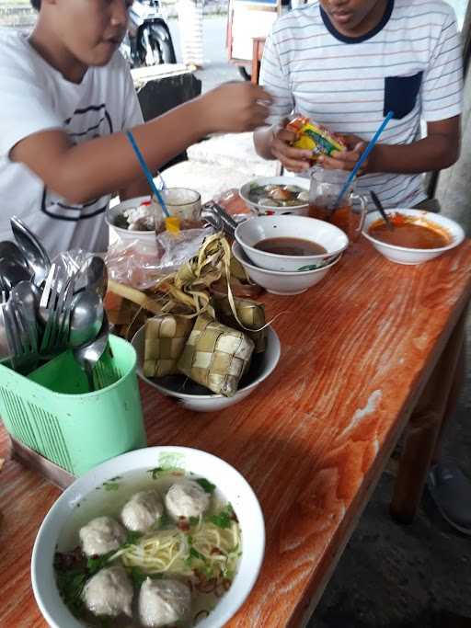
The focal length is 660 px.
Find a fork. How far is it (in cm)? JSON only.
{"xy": [49, 306], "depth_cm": 69.0}
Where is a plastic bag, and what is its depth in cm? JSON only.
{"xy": [155, 259], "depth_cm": 104.1}
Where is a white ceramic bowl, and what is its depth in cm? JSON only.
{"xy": [201, 393], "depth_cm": 78.7}
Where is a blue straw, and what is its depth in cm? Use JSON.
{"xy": [363, 156], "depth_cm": 113.7}
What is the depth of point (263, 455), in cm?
75.9
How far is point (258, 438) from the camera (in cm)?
77.6
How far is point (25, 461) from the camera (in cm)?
74.5
